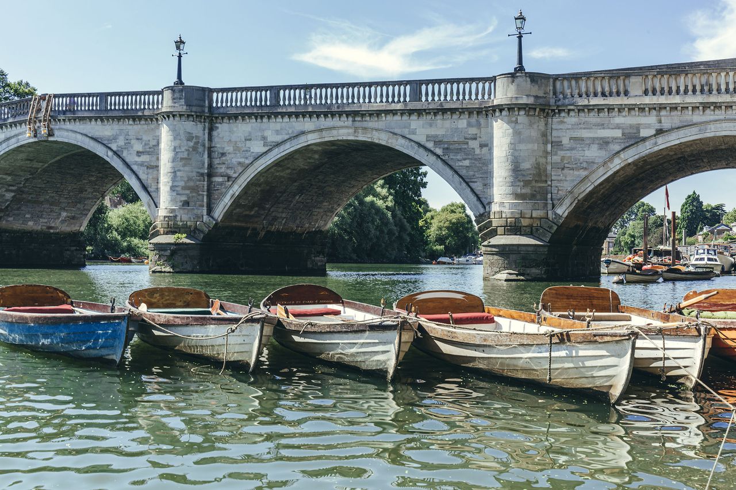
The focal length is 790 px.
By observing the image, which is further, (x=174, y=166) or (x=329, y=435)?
(x=174, y=166)

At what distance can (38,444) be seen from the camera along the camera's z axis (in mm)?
6098

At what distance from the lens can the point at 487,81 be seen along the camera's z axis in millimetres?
22797

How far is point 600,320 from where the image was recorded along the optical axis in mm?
10648

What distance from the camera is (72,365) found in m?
9.59

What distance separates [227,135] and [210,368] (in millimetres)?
18028

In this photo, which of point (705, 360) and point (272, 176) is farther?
point (272, 176)

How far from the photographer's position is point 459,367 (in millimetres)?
9336

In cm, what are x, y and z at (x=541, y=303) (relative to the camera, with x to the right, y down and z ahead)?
(235, 79, 1062)

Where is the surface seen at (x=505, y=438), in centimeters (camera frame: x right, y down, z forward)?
(113, 159, 647)

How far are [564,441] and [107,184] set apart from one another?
33.8 metres

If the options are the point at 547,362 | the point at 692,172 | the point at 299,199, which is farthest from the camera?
the point at 299,199

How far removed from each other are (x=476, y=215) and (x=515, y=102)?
342 cm

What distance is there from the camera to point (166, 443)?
6199 millimetres

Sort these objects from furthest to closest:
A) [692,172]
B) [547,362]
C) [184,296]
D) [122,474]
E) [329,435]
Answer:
[692,172], [184,296], [547,362], [329,435], [122,474]

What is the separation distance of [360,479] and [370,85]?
1986cm

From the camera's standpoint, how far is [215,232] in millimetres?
27438

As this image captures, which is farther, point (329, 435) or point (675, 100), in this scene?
point (675, 100)

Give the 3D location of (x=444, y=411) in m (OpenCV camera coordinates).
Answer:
(0.71, 1.56, 7.38)

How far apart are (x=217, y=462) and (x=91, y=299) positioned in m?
13.5

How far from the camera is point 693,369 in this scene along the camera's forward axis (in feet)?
26.9

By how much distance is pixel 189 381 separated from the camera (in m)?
8.66

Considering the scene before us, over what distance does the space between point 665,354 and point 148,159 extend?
2281 cm
